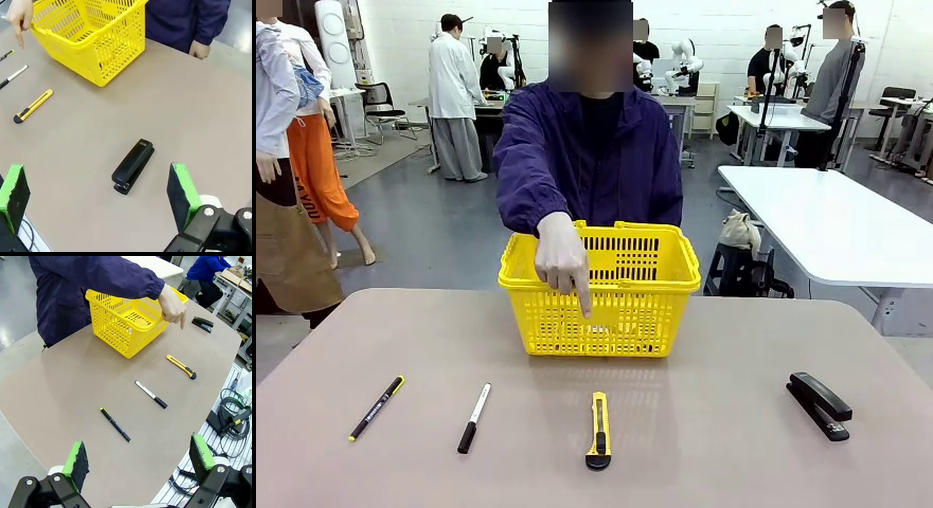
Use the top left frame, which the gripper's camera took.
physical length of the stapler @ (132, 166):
11.9 centimeters
